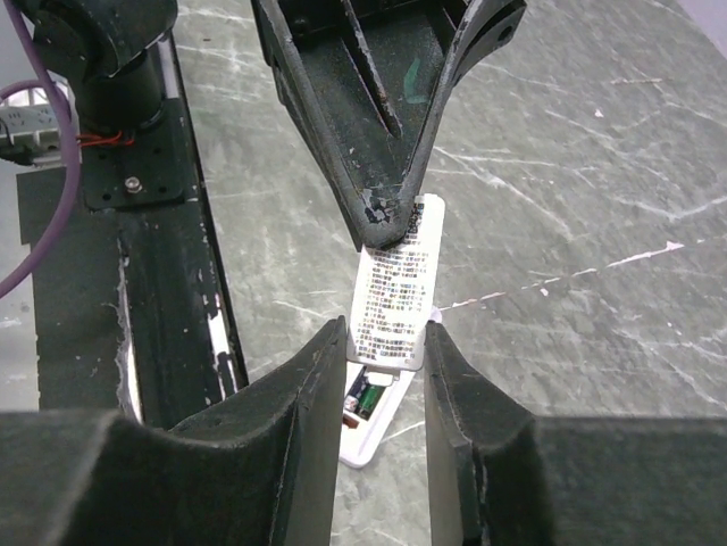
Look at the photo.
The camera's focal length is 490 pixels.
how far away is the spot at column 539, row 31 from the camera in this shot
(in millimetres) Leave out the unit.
597
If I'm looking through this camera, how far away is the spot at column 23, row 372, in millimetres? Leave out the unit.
333
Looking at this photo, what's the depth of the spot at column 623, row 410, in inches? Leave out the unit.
14.9
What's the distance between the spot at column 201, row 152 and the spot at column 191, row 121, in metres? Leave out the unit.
0.038
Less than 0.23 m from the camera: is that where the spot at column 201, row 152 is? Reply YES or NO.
NO.
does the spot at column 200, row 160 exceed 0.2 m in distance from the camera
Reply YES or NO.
YES.
